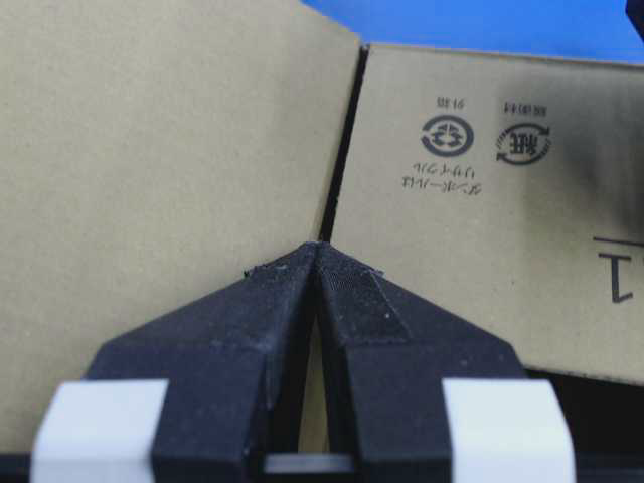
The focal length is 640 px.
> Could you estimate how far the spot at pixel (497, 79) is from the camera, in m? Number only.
0.200
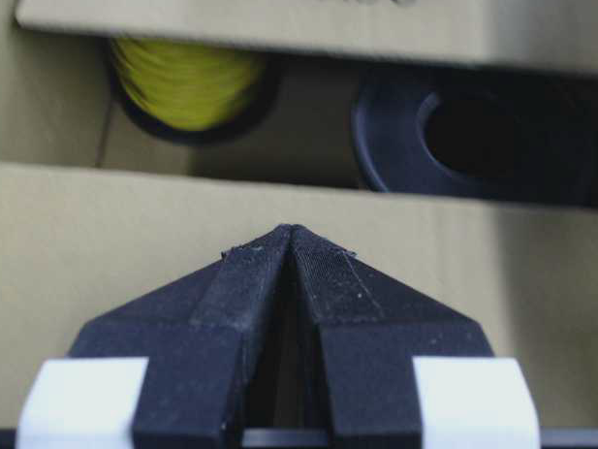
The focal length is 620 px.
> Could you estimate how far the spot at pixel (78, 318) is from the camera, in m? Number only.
0.155
